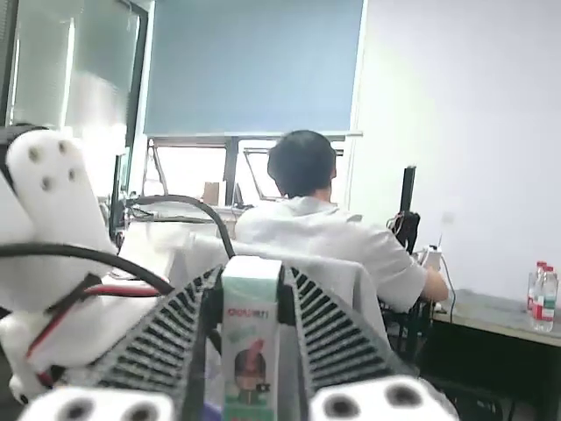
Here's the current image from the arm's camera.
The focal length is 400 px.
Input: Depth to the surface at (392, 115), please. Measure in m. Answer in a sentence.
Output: I'd estimate 2.03 m.
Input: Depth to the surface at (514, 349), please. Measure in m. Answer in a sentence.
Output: I'd estimate 1.34 m.
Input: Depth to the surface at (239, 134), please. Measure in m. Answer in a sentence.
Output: I'd estimate 2.54 m.
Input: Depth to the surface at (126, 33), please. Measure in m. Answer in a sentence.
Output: I'd estimate 2.95 m.
